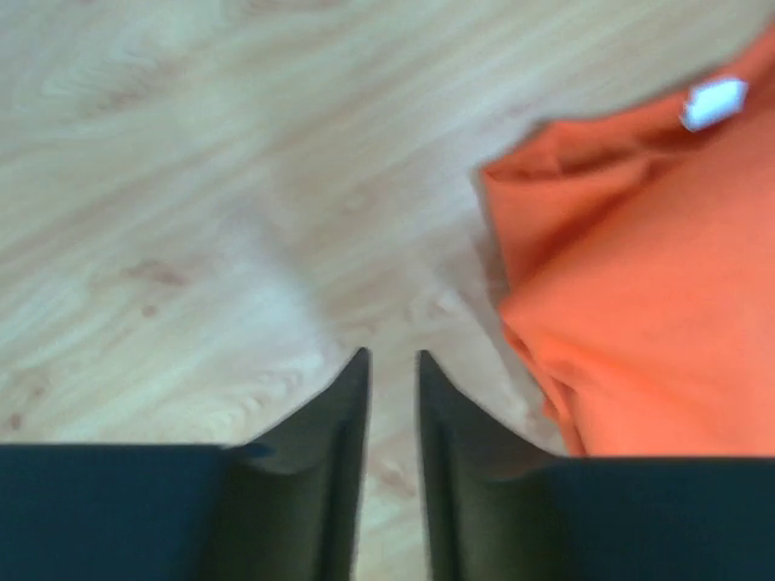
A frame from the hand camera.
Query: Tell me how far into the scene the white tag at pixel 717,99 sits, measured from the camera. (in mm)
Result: 222 mm.
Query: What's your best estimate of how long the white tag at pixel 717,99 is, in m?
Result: 0.031 m.
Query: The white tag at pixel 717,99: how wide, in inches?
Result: 0.7 in.
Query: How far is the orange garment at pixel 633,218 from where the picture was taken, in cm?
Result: 20.8 cm.
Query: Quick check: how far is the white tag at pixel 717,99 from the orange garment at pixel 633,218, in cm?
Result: 7.7 cm.
